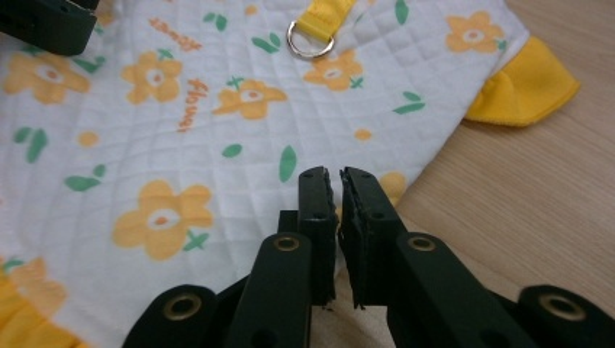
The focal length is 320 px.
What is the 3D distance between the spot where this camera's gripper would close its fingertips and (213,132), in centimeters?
4.9

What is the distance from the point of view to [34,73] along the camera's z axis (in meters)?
0.129

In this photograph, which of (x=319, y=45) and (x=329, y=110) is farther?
(x=319, y=45)

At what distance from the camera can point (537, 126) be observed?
0.147 meters

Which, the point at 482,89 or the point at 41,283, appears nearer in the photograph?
the point at 41,283

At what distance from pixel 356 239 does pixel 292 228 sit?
16 mm

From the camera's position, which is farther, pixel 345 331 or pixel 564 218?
pixel 564 218

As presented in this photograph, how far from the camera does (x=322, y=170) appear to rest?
3.62 inches

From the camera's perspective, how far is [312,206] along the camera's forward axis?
7.8 centimetres

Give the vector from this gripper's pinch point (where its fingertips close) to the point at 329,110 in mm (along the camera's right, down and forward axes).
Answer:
(0, -30, 8)

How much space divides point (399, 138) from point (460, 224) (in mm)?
43

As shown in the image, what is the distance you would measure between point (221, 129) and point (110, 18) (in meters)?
0.098

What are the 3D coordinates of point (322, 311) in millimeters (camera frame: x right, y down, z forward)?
(5, 45, 103)

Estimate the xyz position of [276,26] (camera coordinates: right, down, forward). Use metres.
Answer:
(-0.015, -0.074, 0.158)

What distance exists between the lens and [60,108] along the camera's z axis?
0.128 m

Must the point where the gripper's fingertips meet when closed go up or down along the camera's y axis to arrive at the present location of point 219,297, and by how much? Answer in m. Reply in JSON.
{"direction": "down", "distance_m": 0.018}

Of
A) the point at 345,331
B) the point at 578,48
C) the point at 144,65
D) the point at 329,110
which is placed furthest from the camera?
the point at 578,48

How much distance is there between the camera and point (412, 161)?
0.327 ft

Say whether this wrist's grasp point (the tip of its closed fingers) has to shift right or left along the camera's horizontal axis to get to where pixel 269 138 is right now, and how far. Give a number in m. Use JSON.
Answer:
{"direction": "left", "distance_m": 0.021}

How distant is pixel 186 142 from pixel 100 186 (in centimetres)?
2.7

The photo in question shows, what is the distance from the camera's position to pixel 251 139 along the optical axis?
101 millimetres

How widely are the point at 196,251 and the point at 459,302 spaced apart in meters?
0.062

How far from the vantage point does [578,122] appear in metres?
0.149

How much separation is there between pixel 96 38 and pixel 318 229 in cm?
15.1

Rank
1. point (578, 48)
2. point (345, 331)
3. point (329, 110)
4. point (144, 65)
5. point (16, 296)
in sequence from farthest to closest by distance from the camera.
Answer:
point (578, 48) > point (144, 65) > point (329, 110) > point (345, 331) > point (16, 296)

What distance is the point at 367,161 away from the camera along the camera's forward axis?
0.100 meters

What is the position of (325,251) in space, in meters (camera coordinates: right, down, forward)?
(0.004, 0.019, 0.075)
